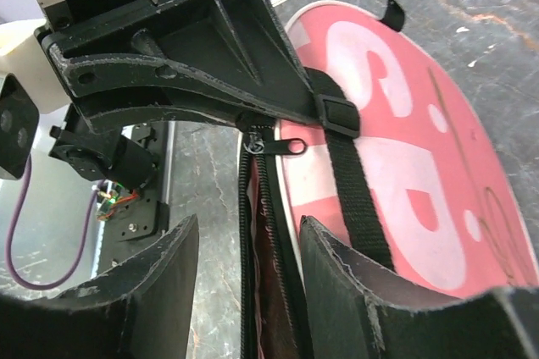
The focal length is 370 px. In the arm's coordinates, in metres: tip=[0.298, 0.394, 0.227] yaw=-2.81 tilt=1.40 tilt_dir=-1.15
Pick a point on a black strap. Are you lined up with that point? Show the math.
Black strap: pixel (338, 113)
Spot straight below the gripper: (265, 234)
Error right in the picture: about 0.038 m
Error up in the picture: about 0.056 m
Picture right, in the arm's axes = (cos(yaw), sin(yaw)) = (cos(-2.81), sin(-2.81)) = (-0.946, -0.326)
Picture up, in the arm's axes = (-sin(yaw), cos(yaw)) = (0.326, -0.946)
Move = error right * picture right + error up * picture up = 0.038 * (-0.946, -0.326) + 0.056 * (0.326, -0.946) = (-0.018, -0.065) m
Goal = tip + move = (0.298, 0.394) + (-0.018, -0.065) = (0.280, 0.329) m
Distance to move = sqrt((-0.018)^2 + (-0.065)^2) = 0.067 m
Lined up (within 0.02 m)? 0.067 >= 0.02, so no
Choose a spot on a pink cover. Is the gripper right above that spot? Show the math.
Pink cover: pixel (448, 212)
Spot straight below the gripper: (265, 234)
Error right in the picture: about 0.076 m
Error up in the picture: about 0.018 m
Picture right, in the arm's axes = (cos(yaw), sin(yaw)) = (cos(-2.81), sin(-2.81)) = (-0.946, -0.326)
Picture up, in the arm's axes = (-sin(yaw), cos(yaw)) = (0.326, -0.946)
Move = error right * picture right + error up * picture up = 0.076 * (-0.946, -0.326) + 0.018 * (0.326, -0.946) = (-0.066, -0.042) m
Goal = tip + move = (0.298, 0.394) + (-0.066, -0.042) = (0.232, 0.352) m
Distance to move = sqrt((-0.066)^2 + (-0.042)^2) = 0.078 m
Lined up (within 0.02 m)? 0.078 >= 0.02, so no
